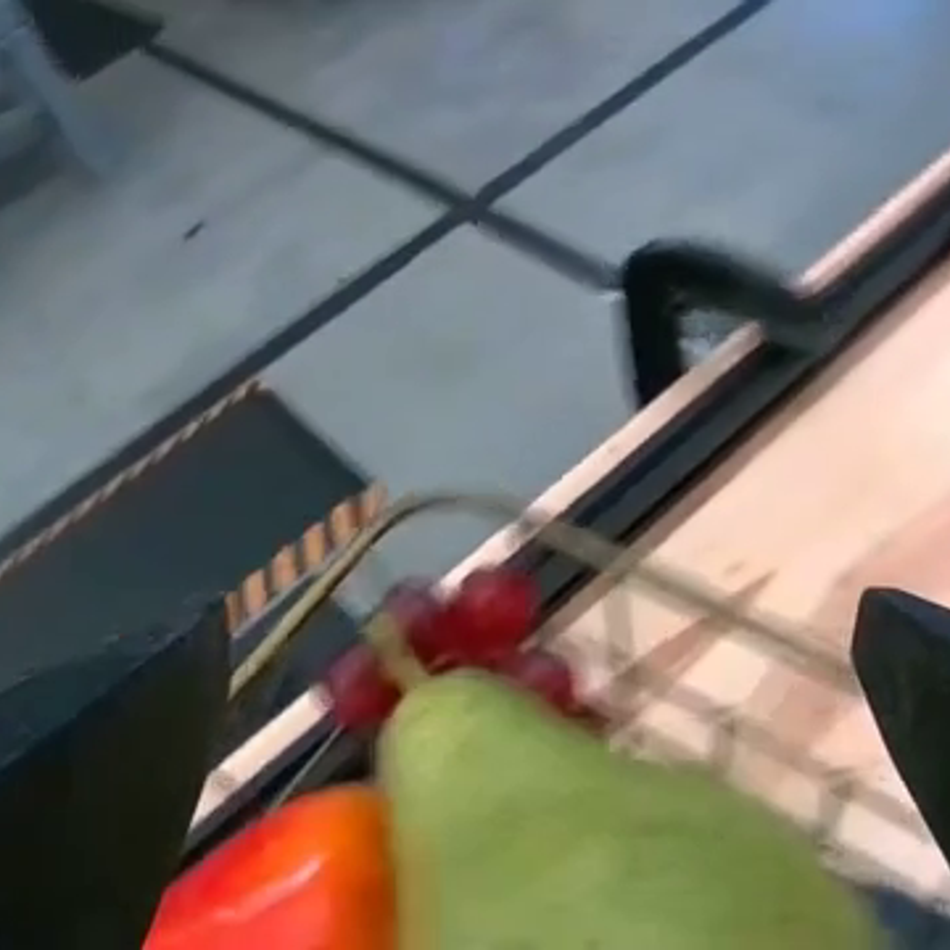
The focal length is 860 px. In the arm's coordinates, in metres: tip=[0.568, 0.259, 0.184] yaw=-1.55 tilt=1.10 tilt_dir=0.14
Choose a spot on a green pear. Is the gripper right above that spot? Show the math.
Green pear: pixel (589, 843)
Spot straight below the gripper: (582, 760)
Gap right in the image: about 0.001 m
Gap up in the image: about -0.015 m
Image right, in the arm's axes = (cos(yaw), sin(yaw)) = (cos(-1.55), sin(-1.55)) = (0.021, -1.000)
Image up, in the arm's axes = (-sin(yaw), cos(yaw)) = (1.000, 0.021)
Move = gap right * image right + gap up * image up = 0.001 * (0.021, -1.000) + (-0.015) * (1.000, 0.021) = (-0.015, -0.001) m
Target = tip + move = (0.568, 0.259) + (-0.015, -0.001) = (0.553, 0.258) m
Length of the move = sqrt((-0.015)^2 + (-0.001)^2) = 0.015 m
Lined up (within 0.02 m)? 0.015 < 0.02, so yes
